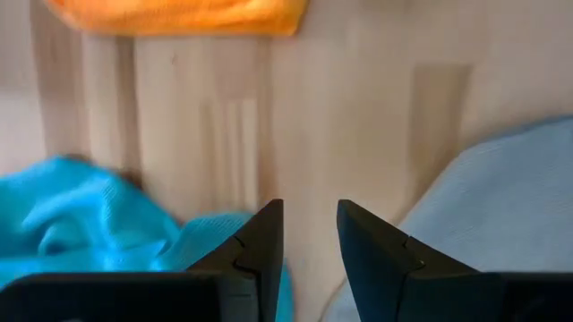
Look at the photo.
Q: If the gripper moves right, does it get farther from the light blue towel @ (x=82, y=224)? Return JSON.
A: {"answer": true}
Q: Is the orange towel @ (x=118, y=17) at a distance of more than 0.1 meters from the gripper's fingertips, in a straight line? Return JSON.
A: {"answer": true}
Q: The orange towel @ (x=118, y=17) won't move. To reach it, does the light blue towel @ (x=82, y=224) go up or down in the image? Return JSON.
A: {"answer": "up"}
